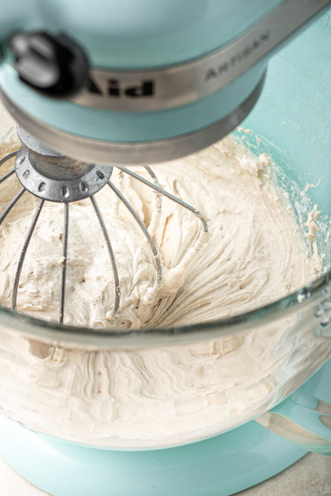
How far into the scene is the spot at pixel <224, 328>, counting from the camera, in metres? Number only.
0.407
How far is the black speed control knob from where the picture was taken, in metres? Number only.
0.307
Give me the range from the camera to the spot at pixel <191, 42>. Answer in metres. Number only.
0.334
Give the 3D distance separating the spot at pixel <31, 38> and the spot at pixel <78, 122>. Answer in metres. Number only.
0.060
